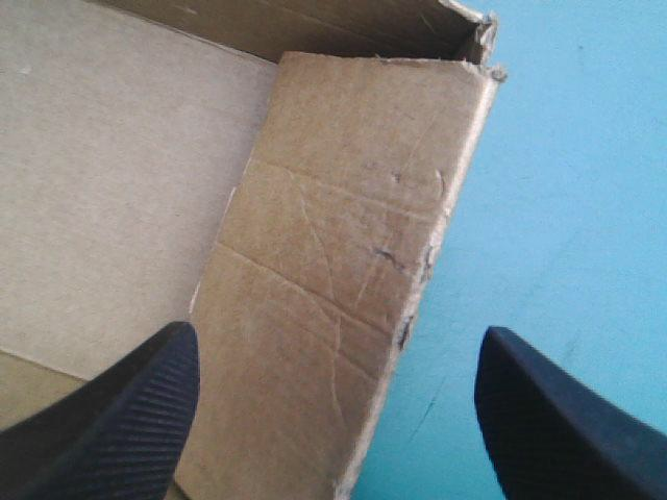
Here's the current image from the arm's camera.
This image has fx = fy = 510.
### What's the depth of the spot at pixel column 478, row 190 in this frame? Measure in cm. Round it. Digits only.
25

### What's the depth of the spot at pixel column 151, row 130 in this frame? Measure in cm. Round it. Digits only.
25

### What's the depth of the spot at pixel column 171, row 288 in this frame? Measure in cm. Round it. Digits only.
25

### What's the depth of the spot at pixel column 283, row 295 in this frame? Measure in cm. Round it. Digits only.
19

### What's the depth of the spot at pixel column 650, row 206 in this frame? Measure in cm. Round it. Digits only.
25

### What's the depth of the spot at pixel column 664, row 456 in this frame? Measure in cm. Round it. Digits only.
7

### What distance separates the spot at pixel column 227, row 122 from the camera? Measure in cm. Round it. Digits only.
25

